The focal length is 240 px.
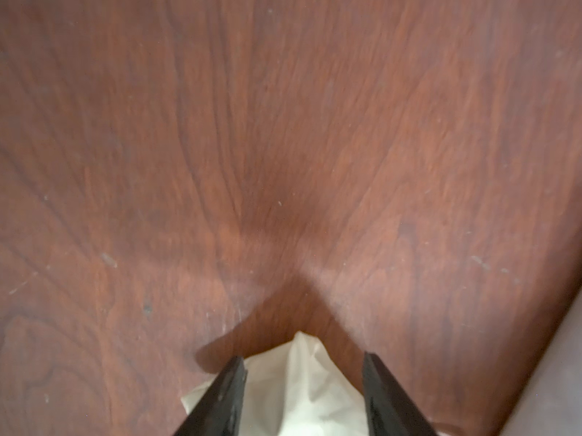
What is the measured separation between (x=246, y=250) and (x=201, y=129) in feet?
0.17

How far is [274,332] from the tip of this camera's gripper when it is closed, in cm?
3.8

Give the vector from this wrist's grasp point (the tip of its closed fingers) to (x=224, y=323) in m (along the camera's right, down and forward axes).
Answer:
(-0.040, -0.002, 0.033)

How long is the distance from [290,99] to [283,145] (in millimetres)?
18

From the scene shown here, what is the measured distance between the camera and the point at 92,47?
0.327ft

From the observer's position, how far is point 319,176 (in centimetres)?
11.1

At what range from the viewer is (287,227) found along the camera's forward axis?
4.57 inches

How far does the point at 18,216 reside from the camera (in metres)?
0.11

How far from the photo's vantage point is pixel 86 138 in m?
0.11

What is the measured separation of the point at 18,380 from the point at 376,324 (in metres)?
0.19

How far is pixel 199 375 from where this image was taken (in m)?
0.13

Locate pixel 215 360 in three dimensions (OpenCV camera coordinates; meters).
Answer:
(-0.040, 0.072, 0.132)

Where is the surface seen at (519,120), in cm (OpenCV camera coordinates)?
(10.3, -4.1, 10.5)

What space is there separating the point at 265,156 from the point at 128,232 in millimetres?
70

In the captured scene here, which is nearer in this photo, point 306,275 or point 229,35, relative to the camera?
point 229,35

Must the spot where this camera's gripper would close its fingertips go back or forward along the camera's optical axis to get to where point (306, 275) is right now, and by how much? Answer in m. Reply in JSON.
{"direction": "forward", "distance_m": 0.028}

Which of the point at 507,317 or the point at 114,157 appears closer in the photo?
the point at 114,157

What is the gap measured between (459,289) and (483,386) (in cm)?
6.9

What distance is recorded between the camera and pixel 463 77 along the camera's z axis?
0.333 ft

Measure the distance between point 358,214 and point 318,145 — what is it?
0.116ft

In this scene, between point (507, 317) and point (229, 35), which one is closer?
point (229, 35)

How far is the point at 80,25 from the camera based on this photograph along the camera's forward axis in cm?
9.8

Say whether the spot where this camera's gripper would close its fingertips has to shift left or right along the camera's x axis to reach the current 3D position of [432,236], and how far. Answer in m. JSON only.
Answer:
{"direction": "right", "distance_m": 0.065}

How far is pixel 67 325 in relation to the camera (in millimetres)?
127

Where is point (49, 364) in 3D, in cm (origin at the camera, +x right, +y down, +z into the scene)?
(-12.4, 7.1, 13.2)
